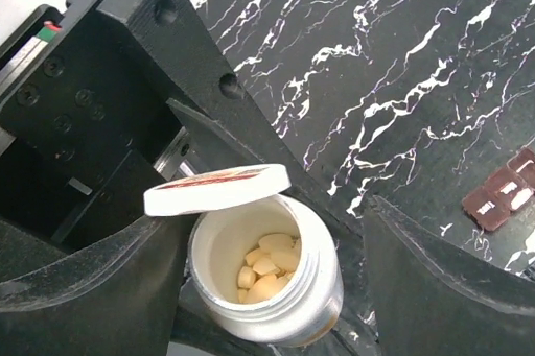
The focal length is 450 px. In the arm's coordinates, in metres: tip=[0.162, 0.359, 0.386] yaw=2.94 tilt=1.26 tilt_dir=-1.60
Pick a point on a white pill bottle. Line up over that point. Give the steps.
White pill bottle: pixel (240, 204)
Where the gripper would land: (274, 206)
Offset right in the image: about 0.004 m
Offset up in the image: about -0.005 m
Image right, in the arm's axes = (cos(yaw), sin(yaw)) = (cos(2.94), sin(2.94)) = (-0.980, 0.200)
Image up, in the arm's axes = (-sin(yaw), cos(yaw)) = (-0.200, -0.980)
Move = offset right * image right + offset up * image up = 0.004 * (-0.980, 0.200) + (-0.005) * (-0.200, -0.980) = (-0.003, 0.006) m
Goal = tip + move = (0.162, 0.359) + (-0.003, 0.006) = (0.159, 0.365) m
Distance to move = sqrt((-0.003)^2 + 0.006^2) = 0.007 m
Lined up to begin with (within 0.02 m)? 0.007 < 0.02, so yes
